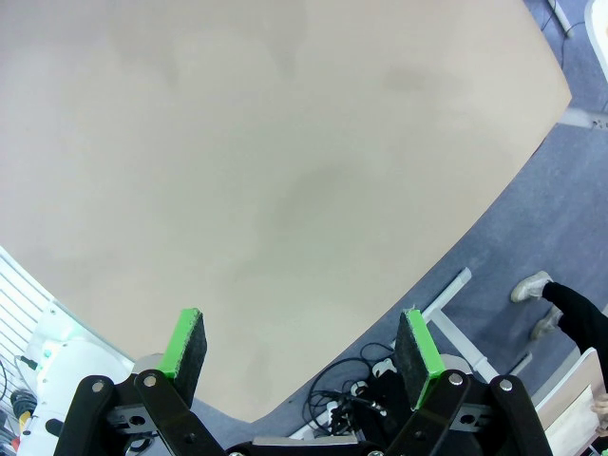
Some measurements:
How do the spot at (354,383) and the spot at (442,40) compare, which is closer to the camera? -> The spot at (442,40).
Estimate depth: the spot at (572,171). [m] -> 1.40 meters.
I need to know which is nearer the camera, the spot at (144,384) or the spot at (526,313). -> The spot at (144,384).
